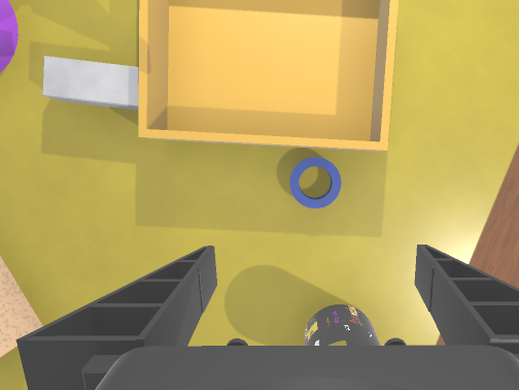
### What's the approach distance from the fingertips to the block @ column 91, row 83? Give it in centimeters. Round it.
22 cm more.

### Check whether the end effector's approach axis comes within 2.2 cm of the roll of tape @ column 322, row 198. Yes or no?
no

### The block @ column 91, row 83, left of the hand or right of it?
For the block @ column 91, row 83, it's left.

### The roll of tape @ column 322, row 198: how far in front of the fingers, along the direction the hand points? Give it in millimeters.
227 mm more.

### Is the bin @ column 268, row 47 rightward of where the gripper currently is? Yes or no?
no

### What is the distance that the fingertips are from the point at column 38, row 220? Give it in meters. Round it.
It's 0.37 m.

